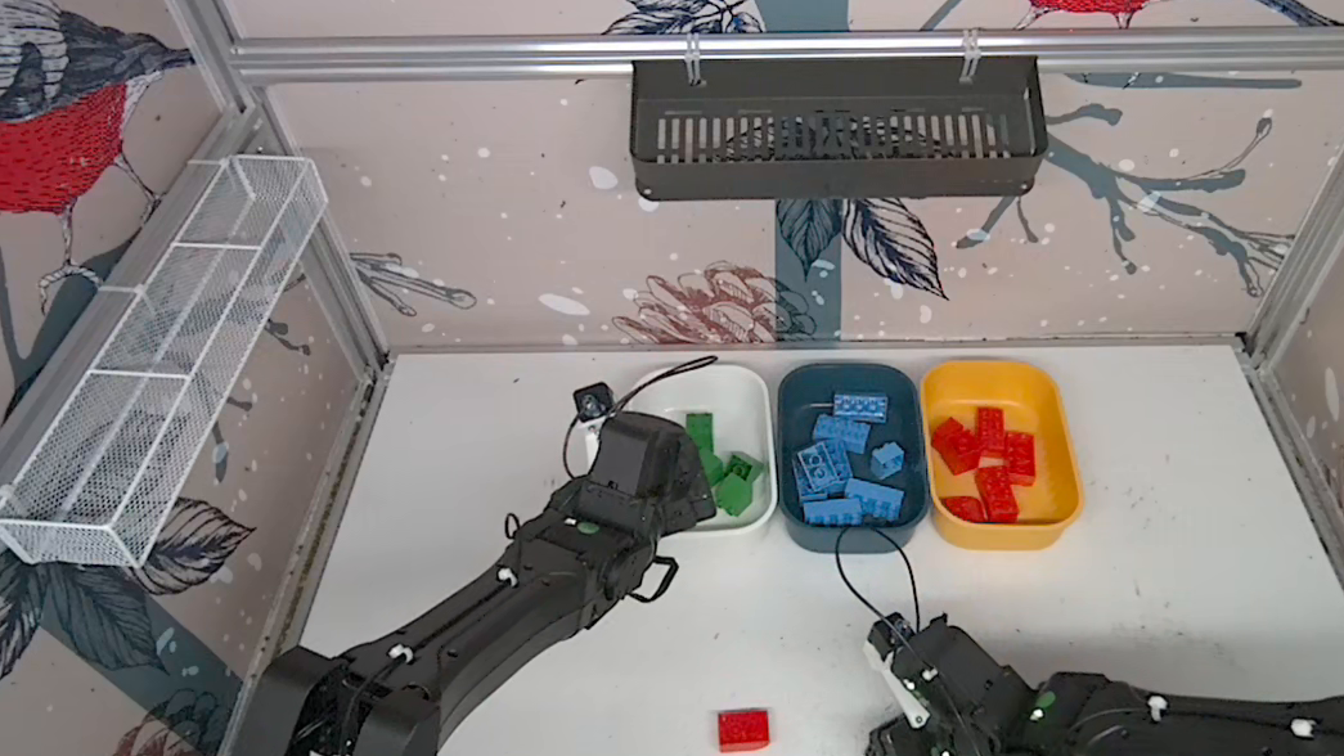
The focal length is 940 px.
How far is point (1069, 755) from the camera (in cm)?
61.6
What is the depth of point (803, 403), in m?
1.13
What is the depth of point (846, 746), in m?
0.89
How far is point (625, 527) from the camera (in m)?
0.70
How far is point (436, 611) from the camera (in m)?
0.55
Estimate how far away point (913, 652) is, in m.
0.73
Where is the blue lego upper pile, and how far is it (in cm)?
(875, 409), 115.1 cm
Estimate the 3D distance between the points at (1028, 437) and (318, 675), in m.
0.86
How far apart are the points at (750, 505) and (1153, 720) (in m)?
0.56
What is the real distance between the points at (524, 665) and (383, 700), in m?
0.11
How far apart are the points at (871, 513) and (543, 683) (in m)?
0.39
